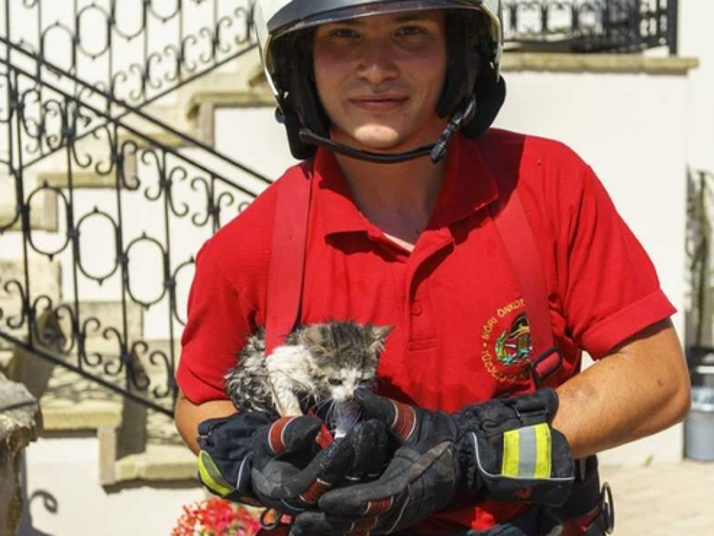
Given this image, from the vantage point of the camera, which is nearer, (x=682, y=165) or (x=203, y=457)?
(x=203, y=457)

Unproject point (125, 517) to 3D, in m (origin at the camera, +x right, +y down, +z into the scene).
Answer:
(-1.01, 1.10, 4.93)

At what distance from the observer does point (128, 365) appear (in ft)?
16.9

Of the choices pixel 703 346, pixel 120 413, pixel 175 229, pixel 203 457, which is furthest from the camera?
pixel 703 346

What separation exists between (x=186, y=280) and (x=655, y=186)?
2.65 metres

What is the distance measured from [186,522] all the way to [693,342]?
15.9 feet

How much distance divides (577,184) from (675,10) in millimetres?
4920

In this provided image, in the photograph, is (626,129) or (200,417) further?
(626,129)

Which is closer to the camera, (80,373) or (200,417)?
(200,417)

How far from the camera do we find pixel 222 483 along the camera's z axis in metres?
1.84

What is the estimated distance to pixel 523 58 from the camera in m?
5.90

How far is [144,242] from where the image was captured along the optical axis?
607 centimetres

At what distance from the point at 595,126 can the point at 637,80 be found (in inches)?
13.9

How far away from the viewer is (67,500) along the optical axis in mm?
4951

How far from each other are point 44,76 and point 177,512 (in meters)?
4.16

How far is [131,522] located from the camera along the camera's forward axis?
4.91 m

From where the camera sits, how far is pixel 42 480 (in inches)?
194

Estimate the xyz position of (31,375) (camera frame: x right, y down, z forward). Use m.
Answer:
(-1.63, 0.54, 5.67)

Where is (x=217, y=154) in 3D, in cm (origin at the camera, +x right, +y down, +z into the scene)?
(-62, -51, 497)

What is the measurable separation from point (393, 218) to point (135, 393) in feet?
12.2

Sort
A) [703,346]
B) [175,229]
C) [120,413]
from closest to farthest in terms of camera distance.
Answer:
[120,413], [175,229], [703,346]

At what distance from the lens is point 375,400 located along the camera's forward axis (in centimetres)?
167

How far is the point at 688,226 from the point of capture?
771 cm
